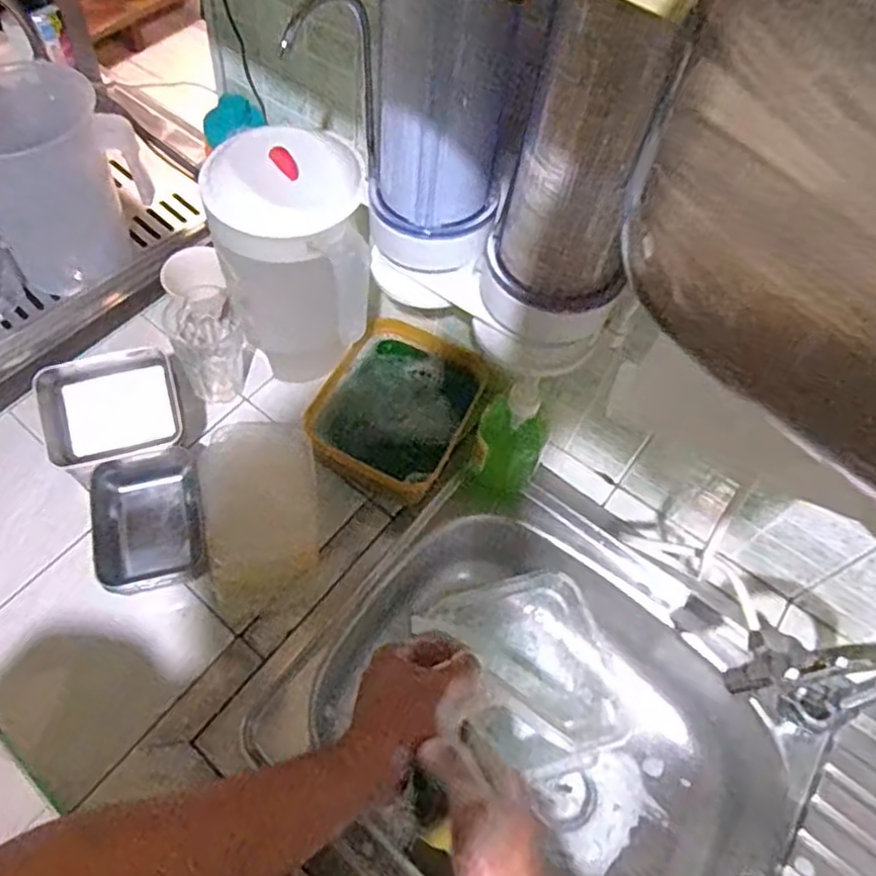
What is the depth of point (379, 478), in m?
0.77
